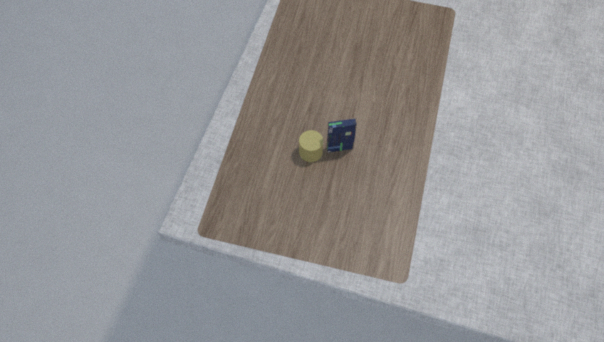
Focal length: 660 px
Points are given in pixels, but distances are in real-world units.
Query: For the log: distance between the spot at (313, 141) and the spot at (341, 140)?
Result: 0.04 metres
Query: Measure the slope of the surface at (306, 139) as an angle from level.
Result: 0 deg
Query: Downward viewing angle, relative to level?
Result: 60 deg
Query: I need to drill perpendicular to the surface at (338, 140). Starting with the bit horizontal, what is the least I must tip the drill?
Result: 0 deg
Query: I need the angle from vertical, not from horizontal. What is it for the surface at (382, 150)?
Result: 90 deg
